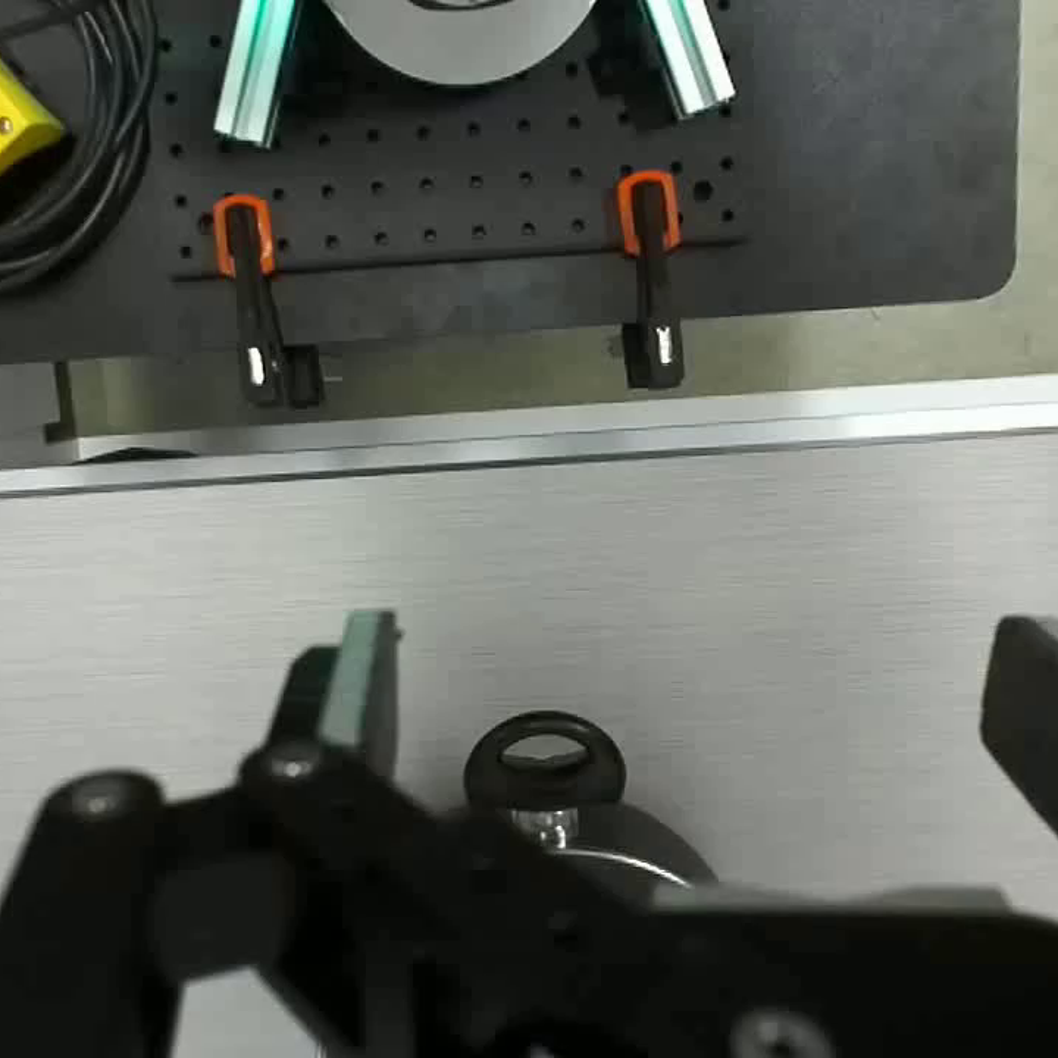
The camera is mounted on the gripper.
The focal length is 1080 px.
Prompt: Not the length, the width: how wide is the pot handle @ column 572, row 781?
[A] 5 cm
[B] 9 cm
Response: [A]

